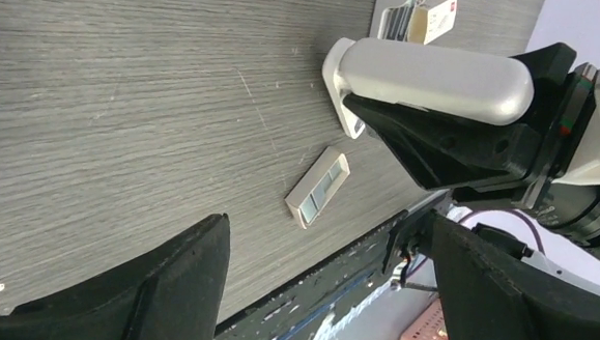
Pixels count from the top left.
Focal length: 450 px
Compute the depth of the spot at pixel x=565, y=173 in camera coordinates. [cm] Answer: Its depth is about 19.1 cm.
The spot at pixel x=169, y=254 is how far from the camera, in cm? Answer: Looks like 10.4 cm.
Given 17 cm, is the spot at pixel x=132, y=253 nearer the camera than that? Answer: No
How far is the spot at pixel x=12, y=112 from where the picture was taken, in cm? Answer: Estimated at 16.1 cm.
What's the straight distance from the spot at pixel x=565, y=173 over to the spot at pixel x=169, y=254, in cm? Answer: 17.3 cm
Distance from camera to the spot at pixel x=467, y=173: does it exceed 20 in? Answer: No
